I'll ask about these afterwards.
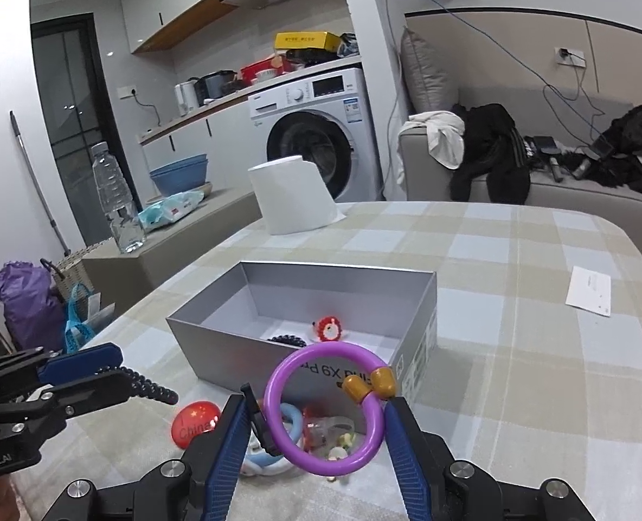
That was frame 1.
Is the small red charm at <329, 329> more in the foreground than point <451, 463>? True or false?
False

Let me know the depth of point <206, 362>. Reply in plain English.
23.7 centimetres from the camera.

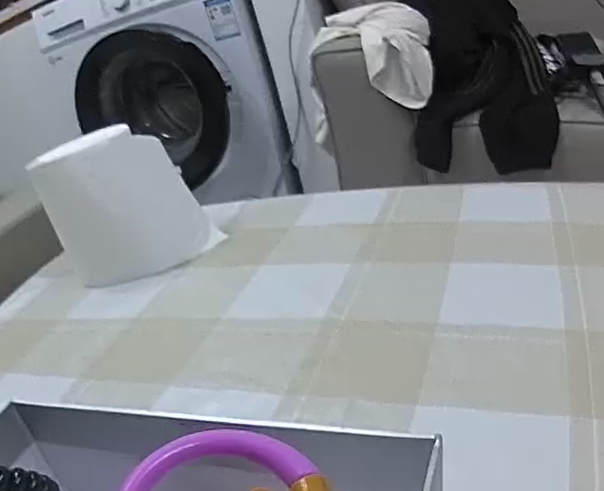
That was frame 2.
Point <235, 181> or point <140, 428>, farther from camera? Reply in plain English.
The more distant is point <235, 181>.

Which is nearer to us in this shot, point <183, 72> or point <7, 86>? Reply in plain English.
Point <183, 72>, it seems.

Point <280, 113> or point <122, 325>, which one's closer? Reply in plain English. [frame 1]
Pretty sure it's point <122, 325>.

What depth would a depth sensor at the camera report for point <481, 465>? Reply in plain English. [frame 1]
Point <481, 465> sits about 14.3 centimetres away.

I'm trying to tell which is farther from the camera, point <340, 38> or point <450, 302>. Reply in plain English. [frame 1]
My answer is point <340, 38>.

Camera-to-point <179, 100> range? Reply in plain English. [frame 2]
145.3 centimetres or so.

